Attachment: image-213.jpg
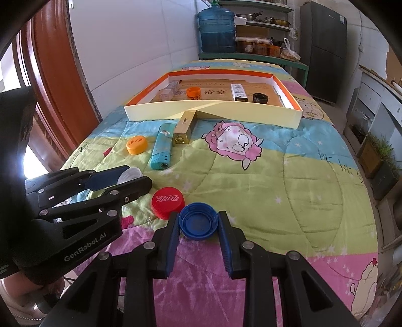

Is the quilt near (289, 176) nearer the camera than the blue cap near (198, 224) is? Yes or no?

no

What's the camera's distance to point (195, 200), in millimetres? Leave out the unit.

143

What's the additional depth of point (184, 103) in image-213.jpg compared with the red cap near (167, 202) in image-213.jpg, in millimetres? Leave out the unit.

82

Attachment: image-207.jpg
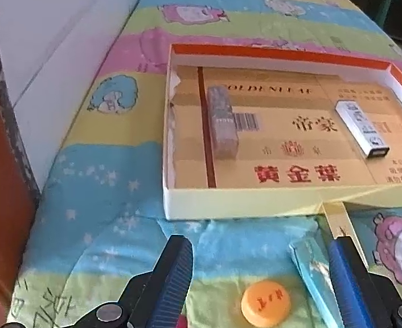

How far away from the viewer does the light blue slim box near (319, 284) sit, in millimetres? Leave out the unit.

209

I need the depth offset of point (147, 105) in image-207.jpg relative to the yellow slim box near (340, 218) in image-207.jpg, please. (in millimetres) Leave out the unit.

117

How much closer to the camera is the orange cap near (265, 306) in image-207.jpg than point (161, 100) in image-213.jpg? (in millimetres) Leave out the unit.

90

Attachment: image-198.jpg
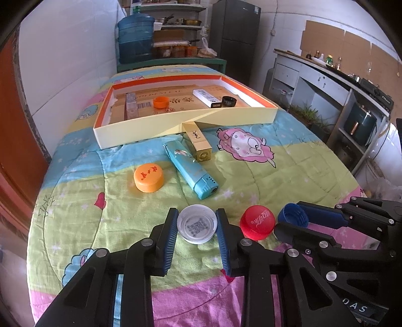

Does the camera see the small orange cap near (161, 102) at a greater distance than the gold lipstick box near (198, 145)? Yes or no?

yes

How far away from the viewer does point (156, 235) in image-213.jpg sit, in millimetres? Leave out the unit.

88

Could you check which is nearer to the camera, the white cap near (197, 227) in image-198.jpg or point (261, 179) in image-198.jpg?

white cap near (197, 227) in image-198.jpg

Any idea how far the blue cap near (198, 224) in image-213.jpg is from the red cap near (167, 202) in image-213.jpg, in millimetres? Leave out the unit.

34

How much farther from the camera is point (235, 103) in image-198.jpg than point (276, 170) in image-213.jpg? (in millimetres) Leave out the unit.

134

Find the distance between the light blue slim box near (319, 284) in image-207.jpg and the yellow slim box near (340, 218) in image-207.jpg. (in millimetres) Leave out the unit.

57

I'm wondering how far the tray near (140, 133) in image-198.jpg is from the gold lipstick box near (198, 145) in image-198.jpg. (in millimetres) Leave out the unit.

78

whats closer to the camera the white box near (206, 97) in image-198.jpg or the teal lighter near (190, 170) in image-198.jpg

teal lighter

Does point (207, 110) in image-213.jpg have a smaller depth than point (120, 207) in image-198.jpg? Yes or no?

no

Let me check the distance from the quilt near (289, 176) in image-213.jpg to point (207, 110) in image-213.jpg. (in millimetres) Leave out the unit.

147

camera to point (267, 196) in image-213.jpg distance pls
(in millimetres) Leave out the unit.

137

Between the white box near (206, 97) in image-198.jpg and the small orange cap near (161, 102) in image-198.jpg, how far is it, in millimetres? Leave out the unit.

90

